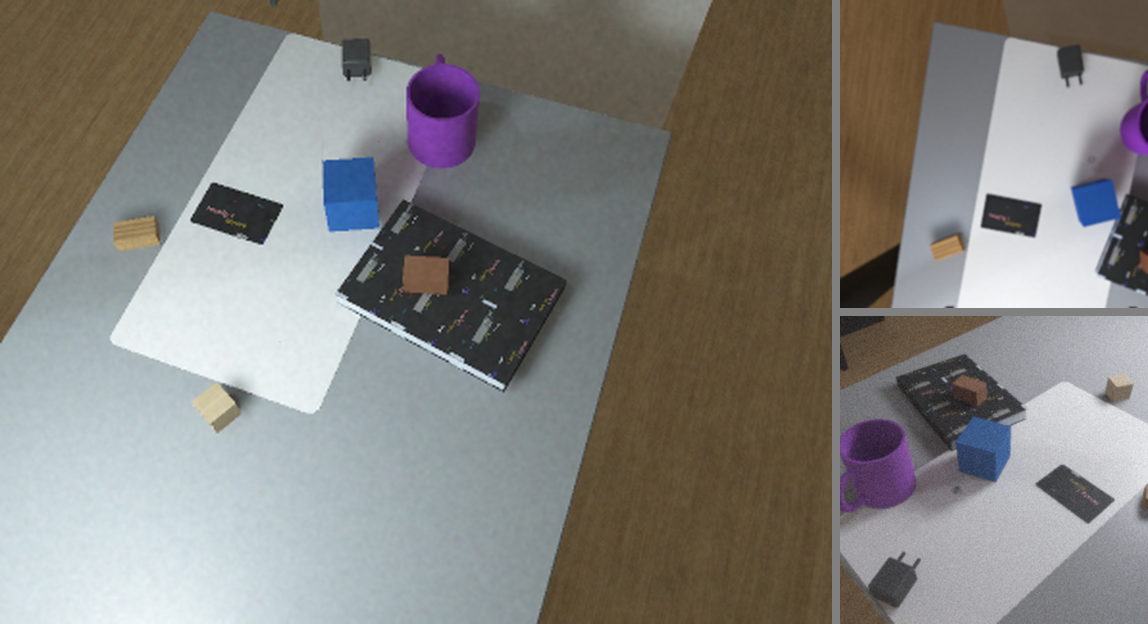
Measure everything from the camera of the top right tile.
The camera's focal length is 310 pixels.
Distance from camera: which is greater, the block at (1095, 203) or the card at (1011, 216)? Reply in plain English.
Measured from the camera, the farther of the block at (1095, 203) and the card at (1011, 216) is the card.
depth from camera for pixel (994, 125)
Reply in plain English.
From the lens, pixel (994, 125) is about 0.469 m away.
Under 0.87 m from the camera, the plug at (1070, 62)? Write 1 for yes and 0 for no.
1
Of pixel (1118, 274) and pixel (900, 230), which sits deeper in the scene? Reply in plain English.
As for pixel (1118, 274) and pixel (900, 230), the farther away is pixel (900, 230).
Would you say pixel (950, 82) sits under 0.4 m away from the camera? Write 1 for yes and 0 for no.
0
